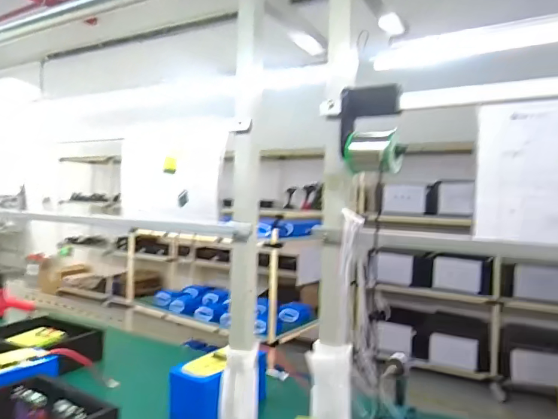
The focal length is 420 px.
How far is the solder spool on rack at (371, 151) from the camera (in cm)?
67.2
